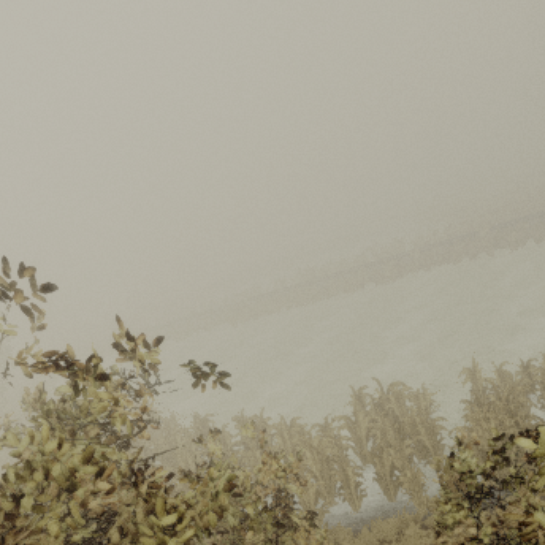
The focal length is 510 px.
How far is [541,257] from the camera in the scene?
3169 centimetres

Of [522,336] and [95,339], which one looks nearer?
[522,336]

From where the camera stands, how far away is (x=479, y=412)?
1096cm

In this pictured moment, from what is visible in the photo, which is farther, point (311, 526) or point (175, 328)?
point (175, 328)

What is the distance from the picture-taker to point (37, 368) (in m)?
3.61

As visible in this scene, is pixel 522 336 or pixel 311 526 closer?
pixel 311 526

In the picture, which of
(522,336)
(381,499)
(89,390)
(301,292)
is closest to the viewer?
(89,390)

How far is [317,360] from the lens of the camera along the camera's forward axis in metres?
26.3

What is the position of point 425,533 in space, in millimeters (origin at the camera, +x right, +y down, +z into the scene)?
(3031, 5194, 9569)

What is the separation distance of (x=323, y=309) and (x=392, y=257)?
8379 millimetres

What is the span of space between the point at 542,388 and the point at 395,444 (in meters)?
4.27

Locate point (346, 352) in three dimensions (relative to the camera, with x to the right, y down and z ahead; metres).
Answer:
(3.72, 4.29, 26.10)

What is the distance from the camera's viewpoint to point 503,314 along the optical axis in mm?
24158

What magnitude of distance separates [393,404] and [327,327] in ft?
59.7

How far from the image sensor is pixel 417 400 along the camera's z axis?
15.0 m

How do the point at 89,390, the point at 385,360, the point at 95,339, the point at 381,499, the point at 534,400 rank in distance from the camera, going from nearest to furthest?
the point at 89,390, the point at 381,499, the point at 534,400, the point at 385,360, the point at 95,339

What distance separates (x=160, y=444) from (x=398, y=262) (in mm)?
28206

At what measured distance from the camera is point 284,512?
292 inches

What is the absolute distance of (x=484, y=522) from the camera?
5.00 metres
